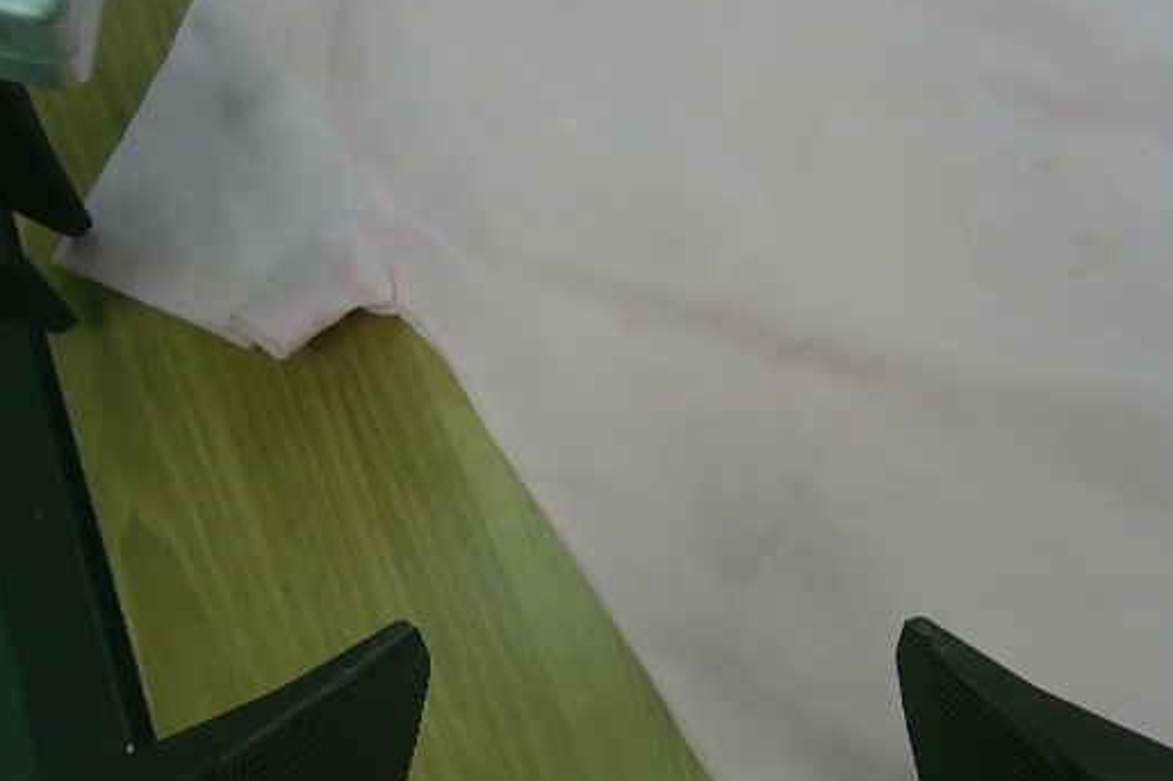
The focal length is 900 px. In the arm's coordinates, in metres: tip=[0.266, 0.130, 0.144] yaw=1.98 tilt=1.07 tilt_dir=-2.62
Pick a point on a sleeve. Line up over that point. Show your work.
Sleeve: pixel (226, 201)
Where the gripper would land: (754, 666)
Gap right in the image ≈ -0.203 m
Gap up in the image ≈ 0.182 m
Image right, in the arm's axes = (cos(yaw), sin(yaw)) = (cos(1.98), sin(1.98)) = (-0.398, 0.917)
Image up, in the arm's axes = (-sin(yaw), cos(yaw)) = (-0.917, -0.398)
Move = gap right × image right + gap up × image up = -0.203 × (-0.398, 0.917) + 0.182 × (-0.917, -0.398) = (-0.086, -0.259) m
New position = tip + move = (0.266, 0.130) + (-0.086, -0.259) = (0.180, -0.129) m
Distance to move = √((-0.086)² + (-0.259)²) = 0.273 m
Lined up already (within 0.02 m)? 0.273 ≥ 0.02, so no
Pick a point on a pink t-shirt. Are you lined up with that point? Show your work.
Pink t-shirt: pixel (864, 301)
Where the gripper would land: (754, 666)
Gap right in the image ≈ 0.038 m
Gap up in the image ≈ 0.114 m
Image right, in the arm's axes = (cos(yaw), sin(yaw)) = (cos(1.98), sin(1.98)) = (-0.398, 0.917)
Image up, in the arm's axes = (-sin(yaw), cos(yaw)) = (-0.917, -0.398)
Move = gap right × image right + gap up × image up = 0.038 × (-0.398, 0.917) + 0.114 × (-0.917, -0.398) = (-0.120, -0.011) m
New position = tip + move = (0.266, 0.130) + (-0.120, -0.011) = (0.146, 0.119) m
Distance to move = √((-0.120)² + (-0.011)²) = 0.121 m
Lined up (within 0.02 m)? 0.121 ≥ 0.02, so no
